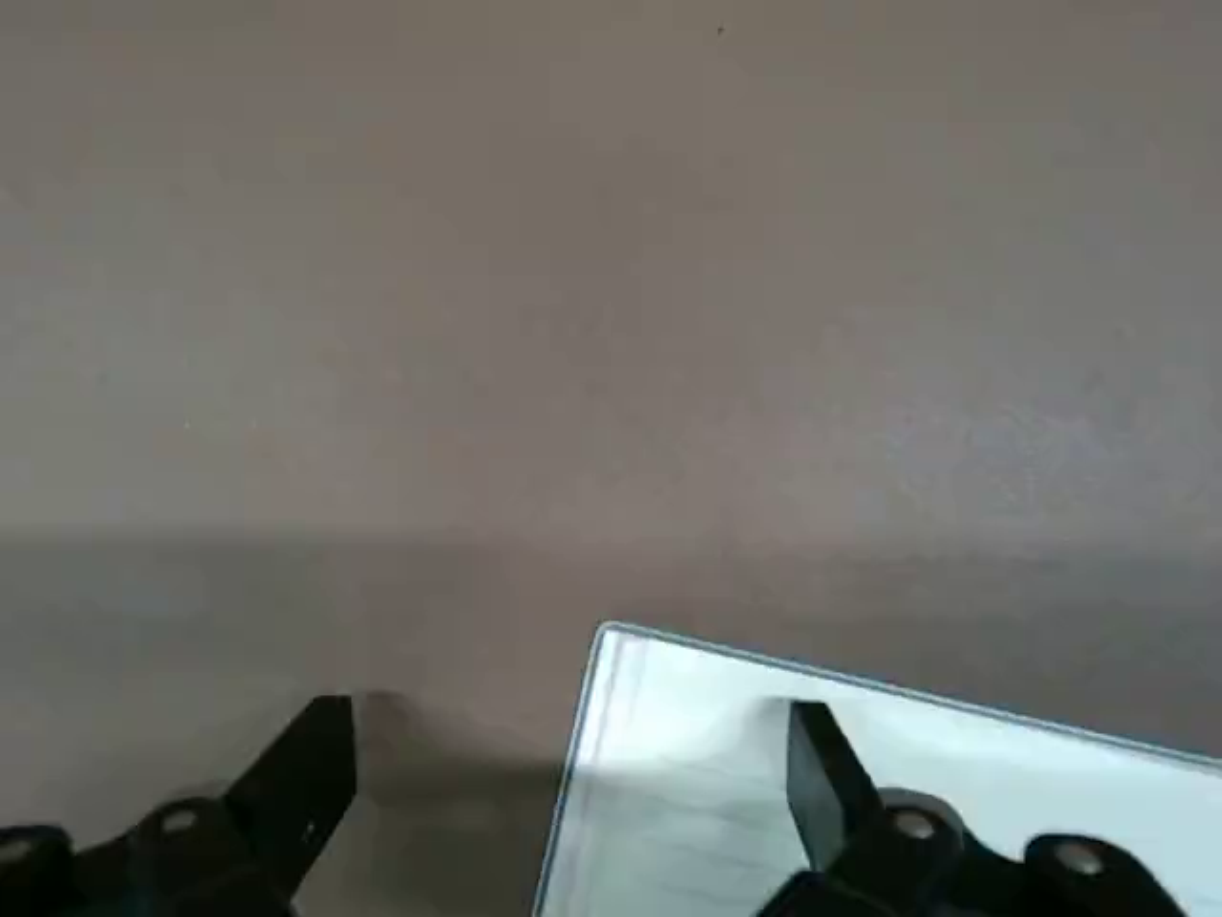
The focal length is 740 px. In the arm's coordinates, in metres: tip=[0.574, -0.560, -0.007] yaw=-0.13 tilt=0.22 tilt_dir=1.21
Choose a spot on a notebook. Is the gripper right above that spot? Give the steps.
Notebook: at (697, 765)
Going straight down, the gripper lands at: (575, 709)
Gap right in the image ≈ 0.024 m
Gap up in the image ≈ -0.008 m
Image right, in the arm's axes = (cos(yaw), sin(yaw)) = (cos(-0.13), sin(-0.13)) = (0.992, -0.130)
Image up, in the arm's axes = (-sin(yaw), cos(yaw)) = (0.130, 0.992)
Move = gap right × image right + gap up × image up = 0.024 × (0.992, -0.130) + (-0.008) × (0.130, 0.992) = (0.023, -0.011) m
Goal = tip + move = (0.574, -0.560) + (0.023, -0.011) = (0.597, -0.571) m
Length of the move = √(0.023² + (-0.011)²) = 0.025 m
Lined up (within 0.02 m)? 0.025 ≥ 0.02, so no
